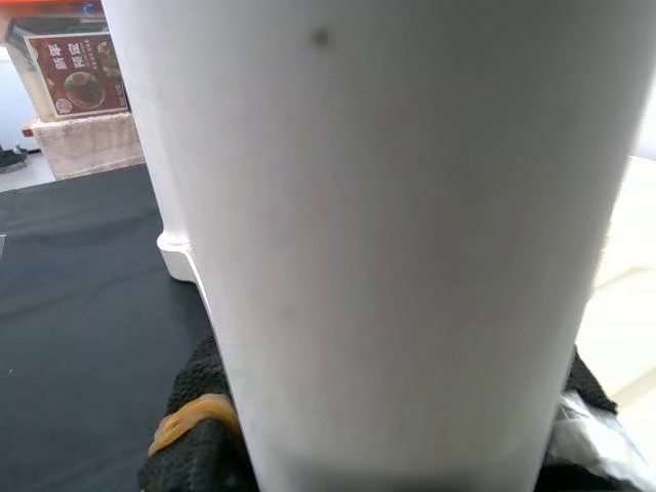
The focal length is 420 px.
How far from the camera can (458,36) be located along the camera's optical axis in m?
0.040

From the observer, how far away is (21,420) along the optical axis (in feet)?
0.816

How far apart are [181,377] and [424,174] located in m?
0.060

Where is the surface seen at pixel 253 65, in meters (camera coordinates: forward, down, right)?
(0.044, -0.018, -0.008)

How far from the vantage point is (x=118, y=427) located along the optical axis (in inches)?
9.44

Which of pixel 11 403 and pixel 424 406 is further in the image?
pixel 11 403

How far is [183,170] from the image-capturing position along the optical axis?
54 millimetres

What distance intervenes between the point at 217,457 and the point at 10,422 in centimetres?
26.5

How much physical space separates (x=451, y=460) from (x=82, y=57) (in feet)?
3.784

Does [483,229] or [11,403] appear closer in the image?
[483,229]

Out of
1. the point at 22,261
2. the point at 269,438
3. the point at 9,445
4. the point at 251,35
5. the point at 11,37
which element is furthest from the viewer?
the point at 11,37

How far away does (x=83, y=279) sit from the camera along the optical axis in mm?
382

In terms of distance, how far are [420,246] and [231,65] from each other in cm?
2.9

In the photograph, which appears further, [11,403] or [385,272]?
[11,403]

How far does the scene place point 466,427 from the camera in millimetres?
60

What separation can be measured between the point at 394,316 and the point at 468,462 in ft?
0.103

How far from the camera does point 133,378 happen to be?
0.271 meters

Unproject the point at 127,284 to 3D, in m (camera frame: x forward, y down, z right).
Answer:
(0.368, 0.041, -0.183)

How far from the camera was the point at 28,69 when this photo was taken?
3.044ft

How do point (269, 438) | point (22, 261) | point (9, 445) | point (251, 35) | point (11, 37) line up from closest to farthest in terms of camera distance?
1. point (251, 35)
2. point (269, 438)
3. point (9, 445)
4. point (22, 261)
5. point (11, 37)

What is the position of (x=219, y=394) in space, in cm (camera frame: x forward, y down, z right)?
(7.2, 2.7, -2.0)

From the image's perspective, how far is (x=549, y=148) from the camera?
0.045 metres

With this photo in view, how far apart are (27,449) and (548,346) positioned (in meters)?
0.286
